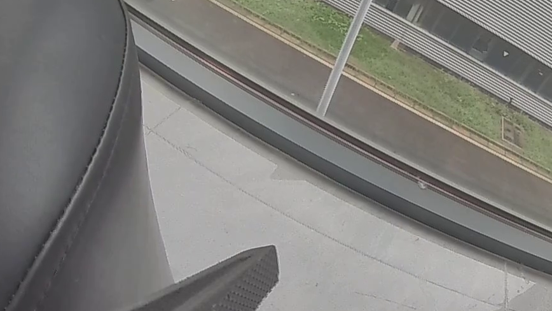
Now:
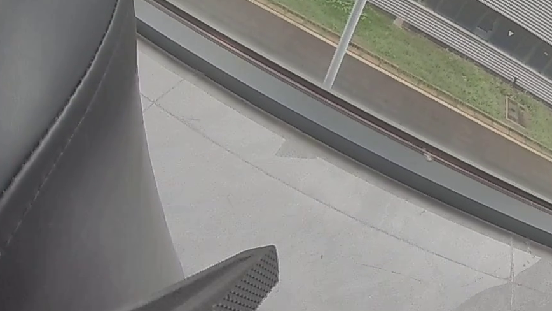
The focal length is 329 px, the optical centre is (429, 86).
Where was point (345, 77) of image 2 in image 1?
[338, 103]
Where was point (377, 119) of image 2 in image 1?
[372, 141]
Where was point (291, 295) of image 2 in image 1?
out of view
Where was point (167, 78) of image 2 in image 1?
[164, 104]
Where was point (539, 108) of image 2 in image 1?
[535, 129]
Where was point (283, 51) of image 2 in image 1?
[278, 72]
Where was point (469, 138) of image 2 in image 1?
[465, 160]
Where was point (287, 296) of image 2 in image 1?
out of view
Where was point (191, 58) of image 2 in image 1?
[186, 78]
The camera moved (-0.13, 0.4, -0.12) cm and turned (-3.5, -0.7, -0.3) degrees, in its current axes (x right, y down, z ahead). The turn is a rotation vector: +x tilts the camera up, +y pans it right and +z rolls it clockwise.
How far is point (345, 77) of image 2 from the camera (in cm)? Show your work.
In image 1: (338, 103)
Lens distortion: small
Corrected for the turn = (338, 103) rotated by (3.5, 0.7, 0.3) degrees = (342, 82)
Shift in y = 82 - 77 = 5 px, too small to triangulate
Estimated depth: about 64.7 cm
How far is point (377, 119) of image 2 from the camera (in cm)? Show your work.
In image 1: (372, 141)
Lens distortion: small
Corrected for the turn = (372, 141) rotated by (3.5, 0.7, 0.3) degrees = (376, 120)
Shift in x = 376 - 377 = -1 px, too small to triangulate
Estimated depth: about 68.5 cm
